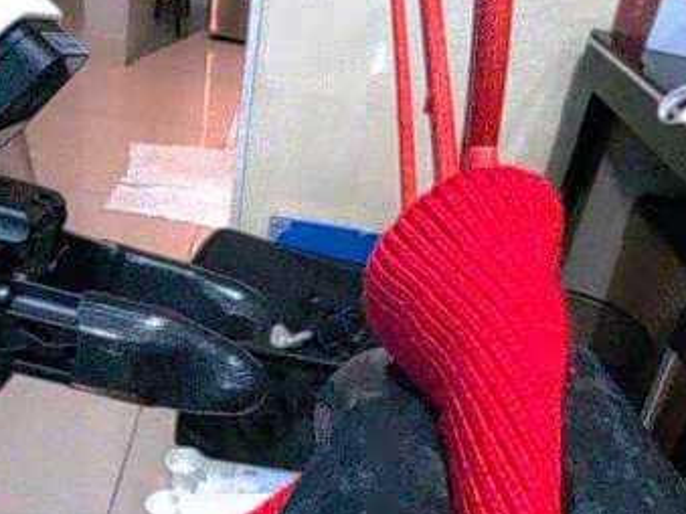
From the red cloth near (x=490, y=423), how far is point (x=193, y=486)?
approximately 1151mm

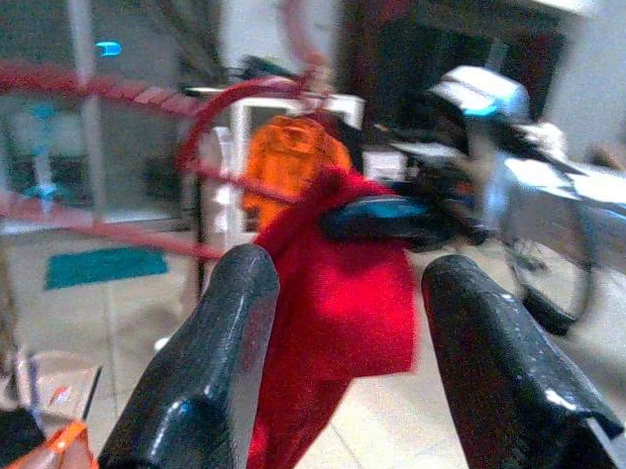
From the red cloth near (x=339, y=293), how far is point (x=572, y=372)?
approximately 183mm

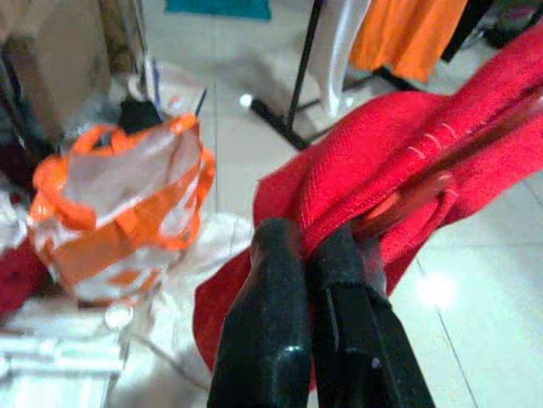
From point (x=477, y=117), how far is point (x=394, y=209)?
approximately 29mm

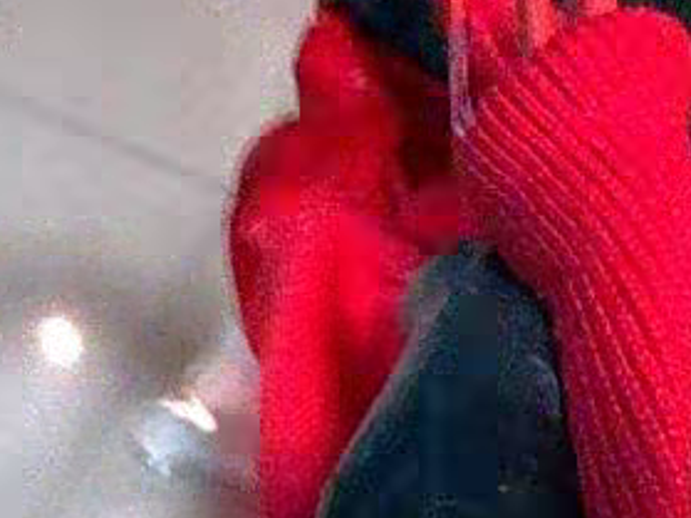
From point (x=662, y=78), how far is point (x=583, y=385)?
approximately 24mm

